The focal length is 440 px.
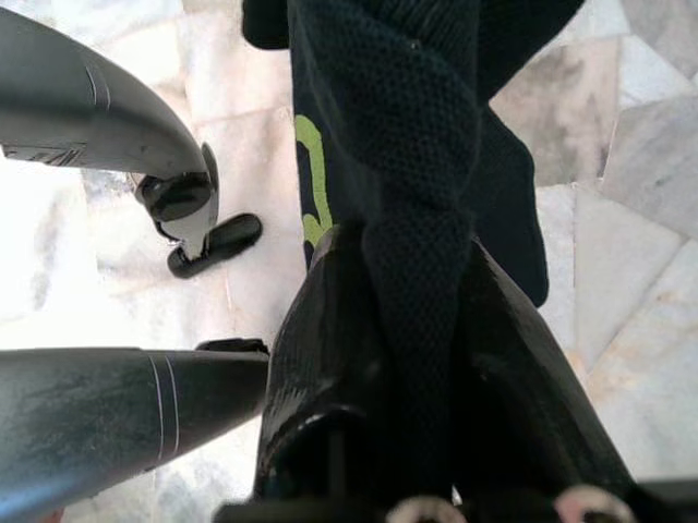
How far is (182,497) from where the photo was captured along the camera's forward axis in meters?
0.79

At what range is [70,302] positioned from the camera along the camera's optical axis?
84.6 centimetres

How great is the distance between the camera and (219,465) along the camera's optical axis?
803 mm

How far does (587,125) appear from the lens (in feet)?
2.98

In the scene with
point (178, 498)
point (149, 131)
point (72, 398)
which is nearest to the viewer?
point (72, 398)

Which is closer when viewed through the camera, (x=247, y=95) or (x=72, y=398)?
(x=72, y=398)

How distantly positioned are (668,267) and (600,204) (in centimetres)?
17.1

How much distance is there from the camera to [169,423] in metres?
0.31

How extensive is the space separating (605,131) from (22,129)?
3.216ft

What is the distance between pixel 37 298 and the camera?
0.85 meters

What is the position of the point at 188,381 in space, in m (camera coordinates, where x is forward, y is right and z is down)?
(0.334, -0.122, 0.095)

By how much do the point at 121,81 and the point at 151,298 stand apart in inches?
22.44

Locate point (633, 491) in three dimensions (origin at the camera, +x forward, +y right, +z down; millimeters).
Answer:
(63, 40, 34)

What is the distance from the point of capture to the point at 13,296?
33.61 inches

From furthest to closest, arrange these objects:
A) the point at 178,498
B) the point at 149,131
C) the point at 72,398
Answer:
1. the point at 178,498
2. the point at 149,131
3. the point at 72,398

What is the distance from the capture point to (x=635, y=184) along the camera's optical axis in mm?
881

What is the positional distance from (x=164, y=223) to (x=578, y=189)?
30.31 inches

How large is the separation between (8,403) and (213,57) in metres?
0.88

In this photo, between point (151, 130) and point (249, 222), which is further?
point (249, 222)

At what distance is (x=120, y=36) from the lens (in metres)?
0.95

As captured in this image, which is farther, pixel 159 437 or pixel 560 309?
pixel 560 309

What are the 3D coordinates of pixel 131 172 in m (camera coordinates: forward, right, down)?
(0.419, -0.207, -0.079)
